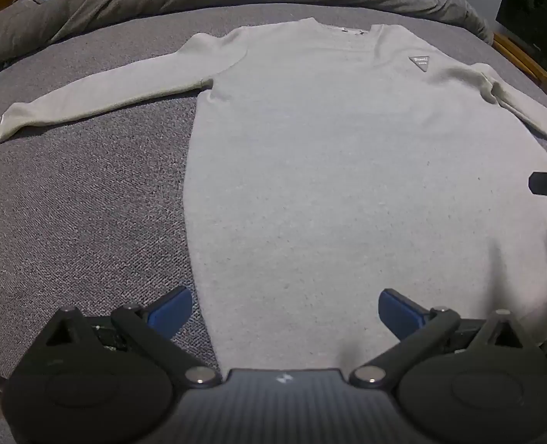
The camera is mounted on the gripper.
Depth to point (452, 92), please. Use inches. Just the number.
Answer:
14.1
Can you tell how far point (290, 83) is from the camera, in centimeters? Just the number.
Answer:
35.0
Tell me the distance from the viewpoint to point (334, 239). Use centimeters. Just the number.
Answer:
22.8
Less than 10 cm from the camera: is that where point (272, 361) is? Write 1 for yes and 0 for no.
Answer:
0
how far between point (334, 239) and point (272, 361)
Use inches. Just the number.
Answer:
4.1
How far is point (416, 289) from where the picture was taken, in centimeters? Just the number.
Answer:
20.5
